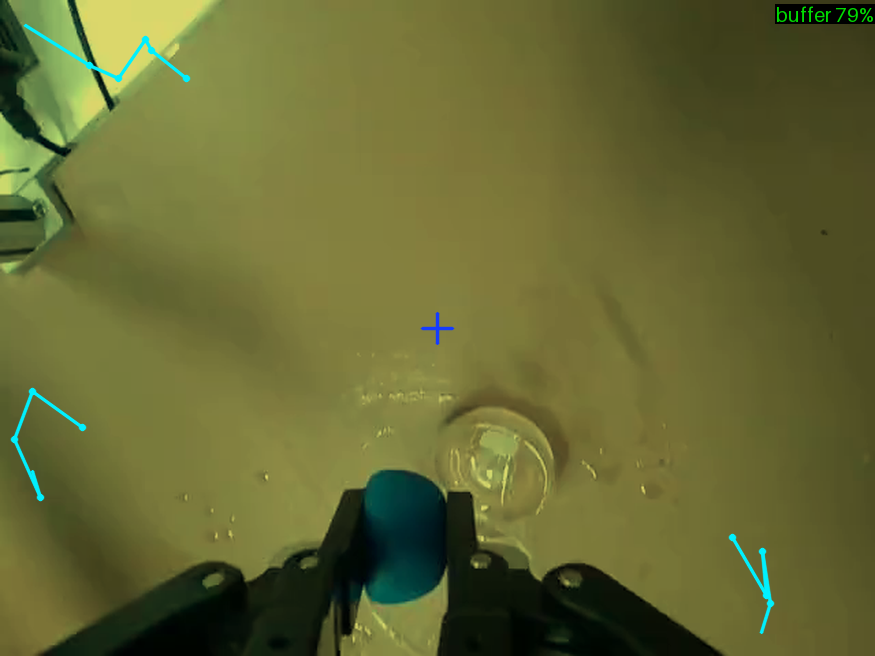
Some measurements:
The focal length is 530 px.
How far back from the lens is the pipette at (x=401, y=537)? 5.1 inches
